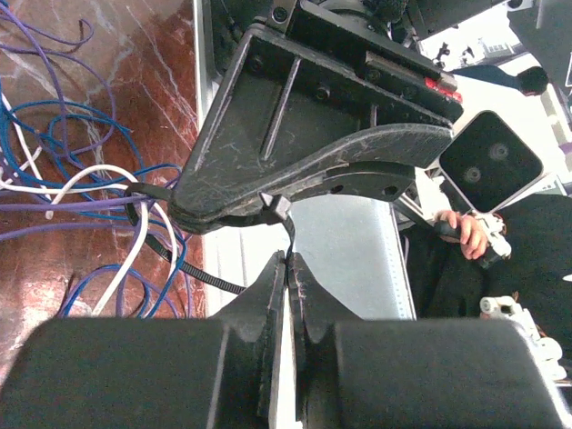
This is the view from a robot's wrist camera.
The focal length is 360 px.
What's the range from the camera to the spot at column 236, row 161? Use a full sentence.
The distance between the lens and the spot at column 236, row 161 is 0.124 m.
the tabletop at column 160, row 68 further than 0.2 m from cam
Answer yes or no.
Yes
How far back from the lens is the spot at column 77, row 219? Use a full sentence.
In this image, the depth of the spot at column 77, row 219 is roughly 0.194 m.
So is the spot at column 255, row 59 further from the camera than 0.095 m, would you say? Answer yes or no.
Yes
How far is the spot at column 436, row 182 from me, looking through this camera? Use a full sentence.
Along the camera's viewing axis, the spot at column 436, row 182 is 0.967 m out.
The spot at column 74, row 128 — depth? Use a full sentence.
Looking through the camera, the spot at column 74, row 128 is about 0.206 m away.
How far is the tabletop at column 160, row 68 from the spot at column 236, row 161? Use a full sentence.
The actual distance between the tabletop at column 160, row 68 and the spot at column 236, row 161 is close to 0.201 m.
